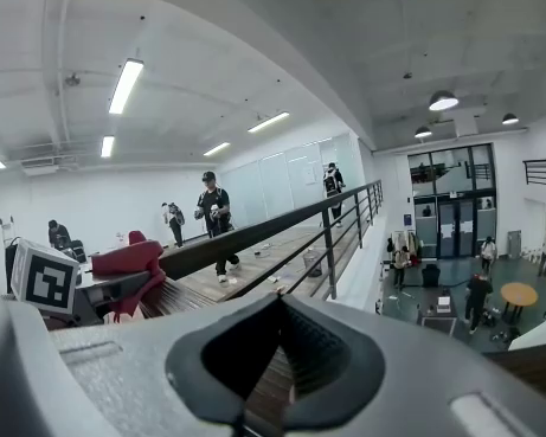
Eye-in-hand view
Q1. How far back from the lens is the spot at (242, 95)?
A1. 3751 millimeters

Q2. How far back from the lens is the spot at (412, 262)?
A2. 5854 millimeters

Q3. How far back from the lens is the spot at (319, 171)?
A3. 4584 millimeters

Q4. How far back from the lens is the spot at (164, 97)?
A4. 3074 millimeters

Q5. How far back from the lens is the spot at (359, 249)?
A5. 2405 millimeters

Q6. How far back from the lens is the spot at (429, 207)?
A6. 5514 millimeters

